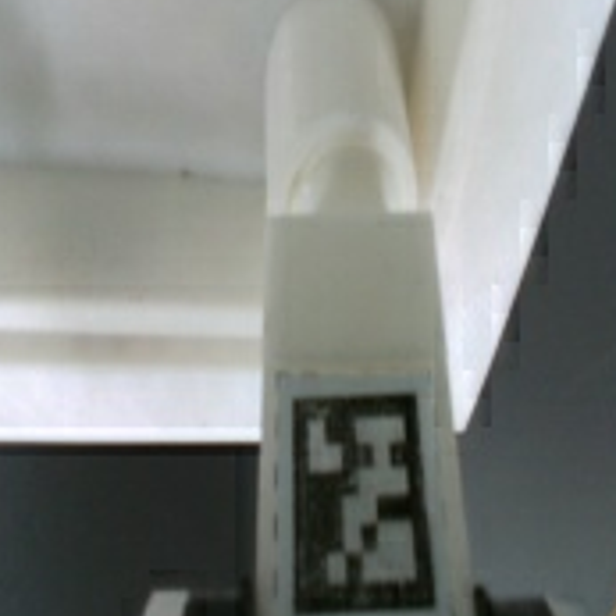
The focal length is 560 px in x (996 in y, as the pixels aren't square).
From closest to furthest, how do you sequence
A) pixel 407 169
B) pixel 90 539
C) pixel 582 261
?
1. pixel 407 169
2. pixel 582 261
3. pixel 90 539

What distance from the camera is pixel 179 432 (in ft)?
0.507

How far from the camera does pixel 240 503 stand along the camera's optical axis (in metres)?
0.230

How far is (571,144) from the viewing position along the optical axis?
15.4 cm

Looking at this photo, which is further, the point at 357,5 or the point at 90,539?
the point at 90,539

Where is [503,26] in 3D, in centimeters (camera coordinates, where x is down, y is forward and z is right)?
(-2.9, 10.4, 3.6)

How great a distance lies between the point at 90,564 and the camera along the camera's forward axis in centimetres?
24.7

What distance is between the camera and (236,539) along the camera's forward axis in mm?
244

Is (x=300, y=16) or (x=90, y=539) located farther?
(x=90, y=539)

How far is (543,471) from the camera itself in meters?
0.232

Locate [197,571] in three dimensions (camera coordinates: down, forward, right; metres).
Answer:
(0.068, 0.256, -0.050)

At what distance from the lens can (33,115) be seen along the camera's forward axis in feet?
0.457

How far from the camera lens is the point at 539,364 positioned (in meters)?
0.199

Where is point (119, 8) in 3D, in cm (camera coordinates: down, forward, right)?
(-3.7, 12.8, -4.2)

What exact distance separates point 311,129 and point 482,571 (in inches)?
7.96

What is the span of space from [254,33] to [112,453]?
11.8cm

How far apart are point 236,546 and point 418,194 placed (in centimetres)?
15.0

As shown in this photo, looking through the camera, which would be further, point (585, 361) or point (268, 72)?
point (585, 361)

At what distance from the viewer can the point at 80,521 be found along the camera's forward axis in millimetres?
230

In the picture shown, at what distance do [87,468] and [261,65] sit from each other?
124 millimetres

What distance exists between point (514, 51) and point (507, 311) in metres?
0.046

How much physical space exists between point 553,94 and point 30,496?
20.0cm

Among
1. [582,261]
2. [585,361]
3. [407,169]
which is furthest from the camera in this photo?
[585,361]
